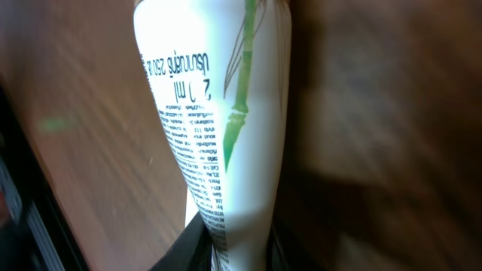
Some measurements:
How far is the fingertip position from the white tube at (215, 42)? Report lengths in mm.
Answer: Close to 69 millimetres.
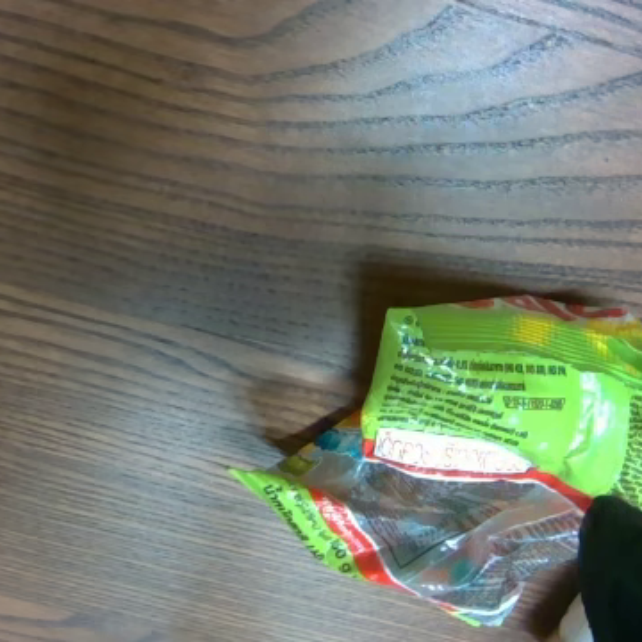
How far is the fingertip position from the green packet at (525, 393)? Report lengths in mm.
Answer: Close to 96 millimetres.
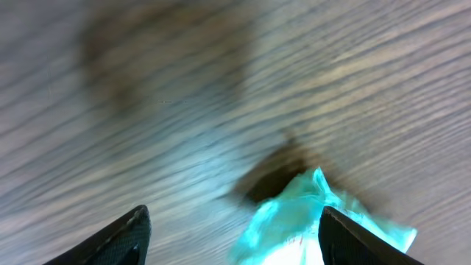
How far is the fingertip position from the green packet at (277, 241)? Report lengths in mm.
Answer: Close to 62 millimetres.
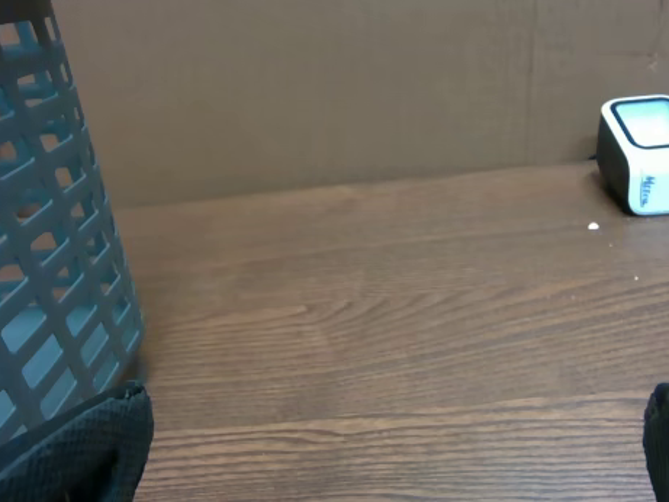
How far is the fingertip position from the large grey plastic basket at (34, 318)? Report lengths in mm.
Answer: Close to 227 millimetres.
